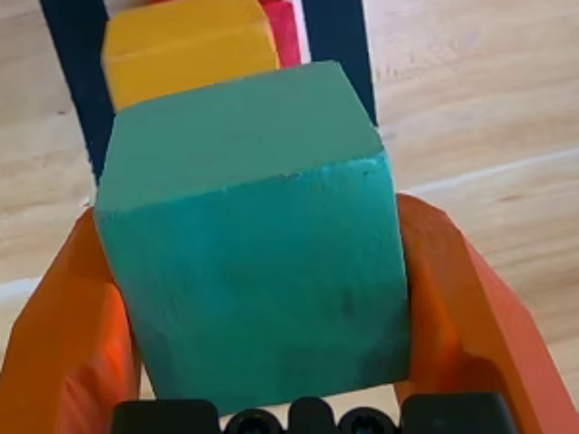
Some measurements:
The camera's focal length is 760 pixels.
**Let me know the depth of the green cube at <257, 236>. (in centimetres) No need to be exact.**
11 cm.

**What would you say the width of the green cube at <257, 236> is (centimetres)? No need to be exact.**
4 cm.

